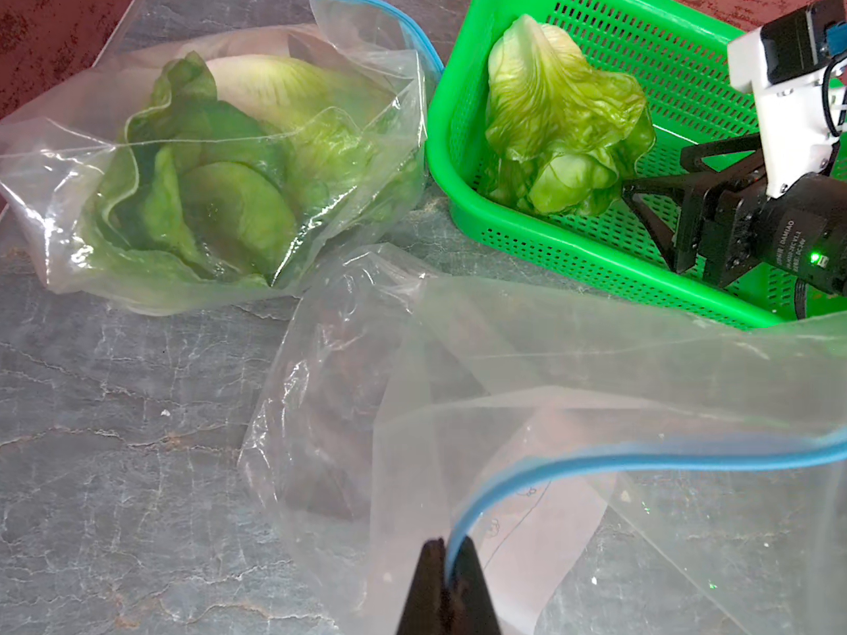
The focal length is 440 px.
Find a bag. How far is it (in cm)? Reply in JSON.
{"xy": [217, 157], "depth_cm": 21.1}
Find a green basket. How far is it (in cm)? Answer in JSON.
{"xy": [638, 33], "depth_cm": 41.2}
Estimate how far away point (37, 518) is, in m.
0.282
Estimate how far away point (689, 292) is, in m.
0.308
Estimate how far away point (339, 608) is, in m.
0.297
